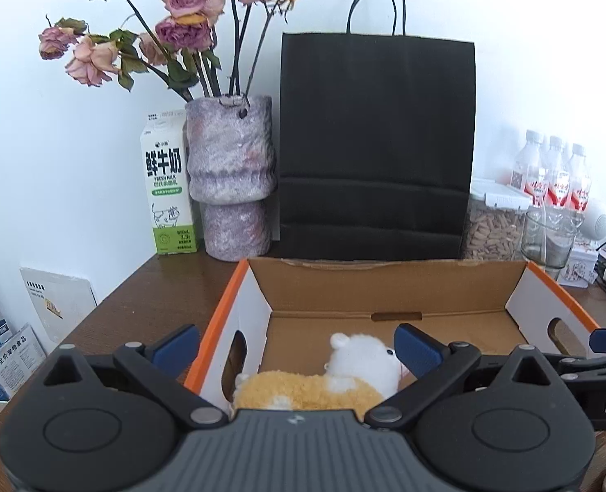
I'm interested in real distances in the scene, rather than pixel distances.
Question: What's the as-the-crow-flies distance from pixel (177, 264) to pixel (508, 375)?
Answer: Roughly 45.5 centimetres.

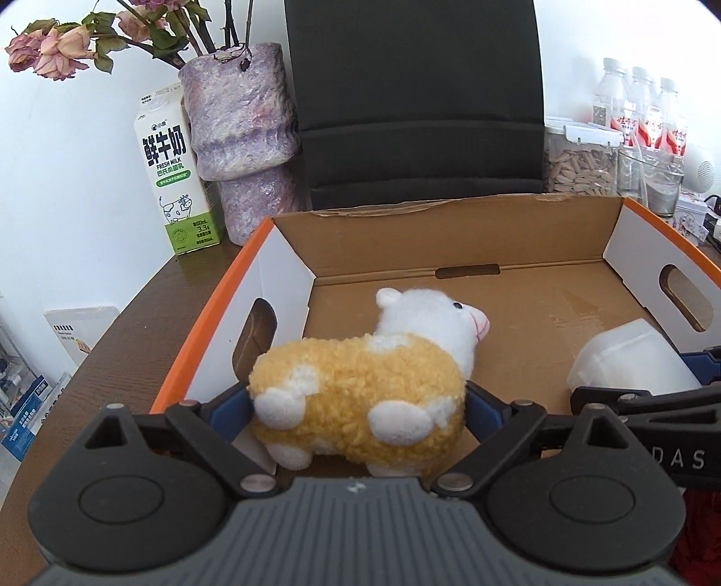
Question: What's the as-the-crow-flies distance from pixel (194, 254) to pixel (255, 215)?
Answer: Roughly 11.6 centimetres.

